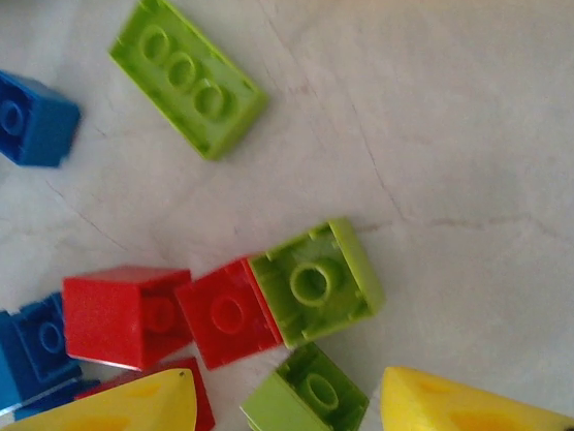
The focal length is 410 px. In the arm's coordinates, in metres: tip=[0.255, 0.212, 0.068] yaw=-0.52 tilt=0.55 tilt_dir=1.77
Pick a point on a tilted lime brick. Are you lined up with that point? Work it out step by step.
Tilted lime brick: at (306, 400)
Spot straight below the gripper: (328, 344)
Offset right in the picture ~ -0.007 m
Offset up in the picture ~ -0.019 m
Picture right, in the arm's axes = (cos(yaw), sin(yaw)) = (cos(-0.52), sin(-0.52)) = (0.868, -0.497)
Picture up, in the arm's axes = (-sin(yaw), cos(yaw)) = (0.497, 0.868)
Move = offset right * picture right + offset up * picture up = -0.007 * (0.868, -0.497) + (-0.019) * (0.497, 0.868) = (-0.016, -0.013) m
Goal = tip + move = (0.255, 0.212) + (-0.016, -0.013) = (0.239, 0.199) m
Length of the move = sqrt((-0.016)**2 + (-0.013)**2) = 0.021 m
Lined up (within 0.02 m)? 0.021 >= 0.02, so no
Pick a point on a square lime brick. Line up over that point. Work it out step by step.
Square lime brick: at (315, 281)
Spot straight below the gripper: (328, 344)
Offset right in the picture ~ -0.005 m
Offset up in the picture ~ 0.018 m
Picture right, in the arm's axes = (cos(yaw), sin(yaw)) = (cos(-0.52), sin(-0.52)) = (0.868, -0.497)
Picture up, in the arm's axes = (-sin(yaw), cos(yaw)) = (0.497, 0.868)
Move = offset right * picture right + offset up * picture up = -0.005 * (0.868, -0.497) + 0.018 * (0.497, 0.868) = (0.005, 0.018) m
Goal = tip + move = (0.255, 0.212) + (0.005, 0.018) = (0.260, 0.230) m
Length of the move = sqrt(0.005**2 + 0.018**2) = 0.019 m
Lined up before the move (within 0.02 m)? 0.019 < 0.02, so yes
